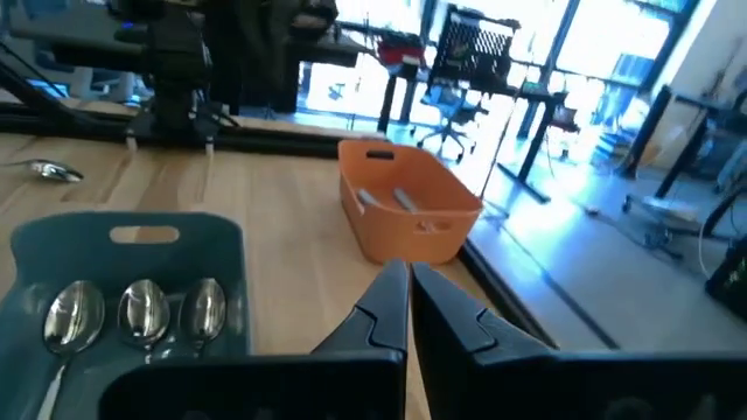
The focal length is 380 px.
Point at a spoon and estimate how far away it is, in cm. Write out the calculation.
Location: (144, 315)
Opposite edges: (119, 306), (164, 330)
Size in pixels = √((164 - 119)² + (330 - 306)²) = 51 px
True size ≈ 3.9 cm
Distance = focal length × true size / size in pixels = 380 × 3.9 / 51 = 29.1 cm
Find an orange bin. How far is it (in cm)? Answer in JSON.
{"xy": [421, 235], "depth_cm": 41.1}
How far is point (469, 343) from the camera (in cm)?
6.1
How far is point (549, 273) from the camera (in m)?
2.10
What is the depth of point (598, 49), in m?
4.04
